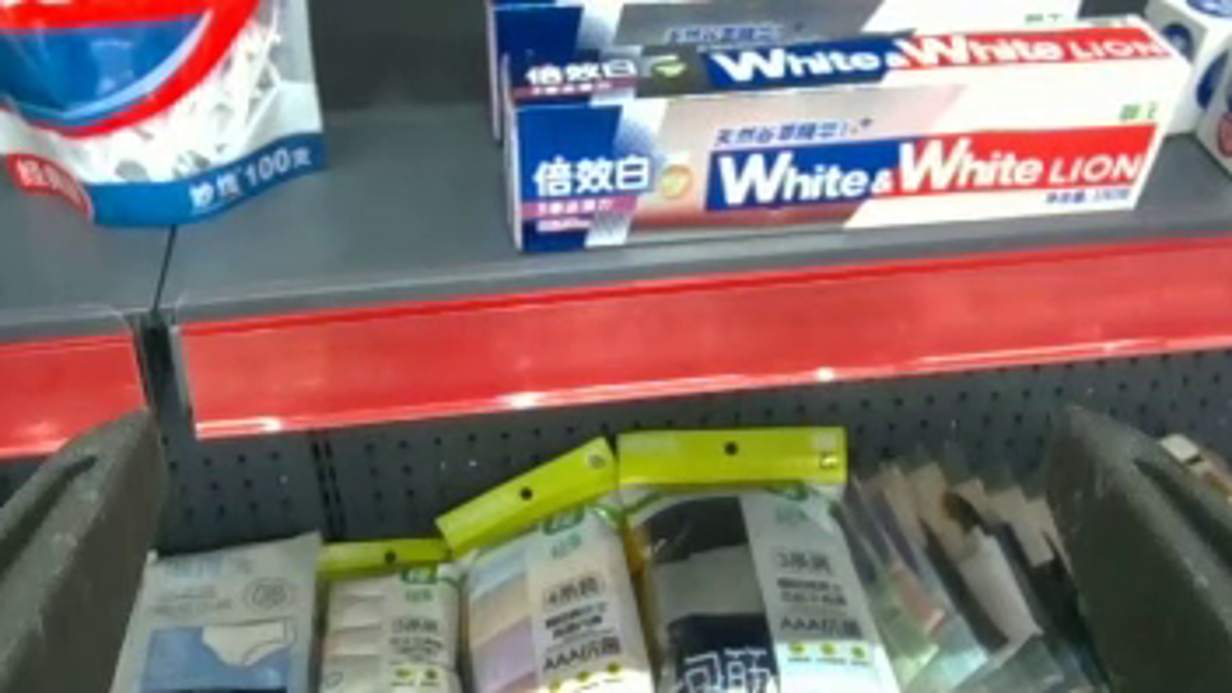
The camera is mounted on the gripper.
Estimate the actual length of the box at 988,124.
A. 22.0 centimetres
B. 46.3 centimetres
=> A.
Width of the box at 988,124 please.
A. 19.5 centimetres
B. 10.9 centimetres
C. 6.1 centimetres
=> C.
